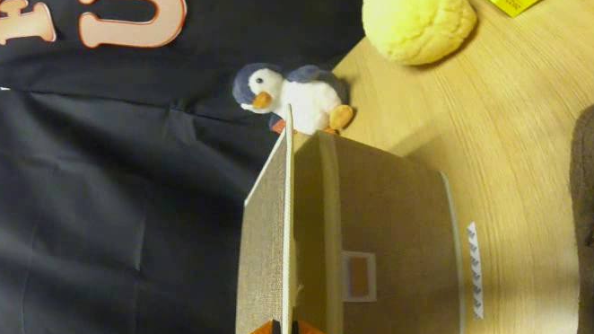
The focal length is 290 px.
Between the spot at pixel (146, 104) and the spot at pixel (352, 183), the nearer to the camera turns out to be the spot at pixel (352, 183).
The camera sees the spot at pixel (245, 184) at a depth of 96.3 cm.
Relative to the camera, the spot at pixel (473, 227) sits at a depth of 25.6 cm.
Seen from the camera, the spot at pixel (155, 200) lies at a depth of 81.7 cm.
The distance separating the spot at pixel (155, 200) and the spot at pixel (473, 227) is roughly 82.9 cm.
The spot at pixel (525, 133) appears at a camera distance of 22.5 cm.
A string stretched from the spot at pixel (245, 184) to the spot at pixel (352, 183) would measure 77.4 cm.
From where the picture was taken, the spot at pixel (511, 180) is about 23.2 cm away.
